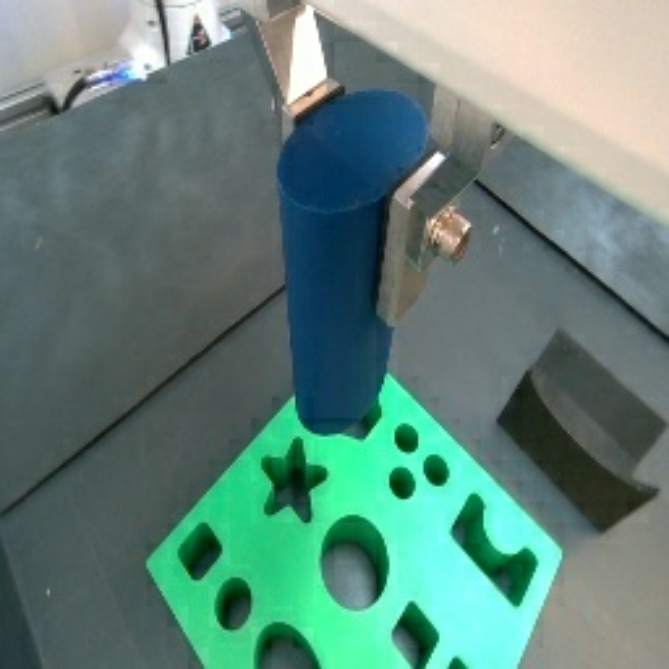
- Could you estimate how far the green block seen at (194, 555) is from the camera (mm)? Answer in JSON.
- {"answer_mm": 333}
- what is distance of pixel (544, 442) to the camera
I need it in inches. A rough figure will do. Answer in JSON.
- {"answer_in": 15}
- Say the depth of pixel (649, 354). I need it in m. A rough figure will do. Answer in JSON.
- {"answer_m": 0.48}
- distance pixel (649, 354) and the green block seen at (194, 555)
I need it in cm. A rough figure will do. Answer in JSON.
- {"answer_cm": 53}
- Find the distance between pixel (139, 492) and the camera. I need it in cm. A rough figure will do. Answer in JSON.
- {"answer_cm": 38}
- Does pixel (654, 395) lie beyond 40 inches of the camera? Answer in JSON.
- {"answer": false}
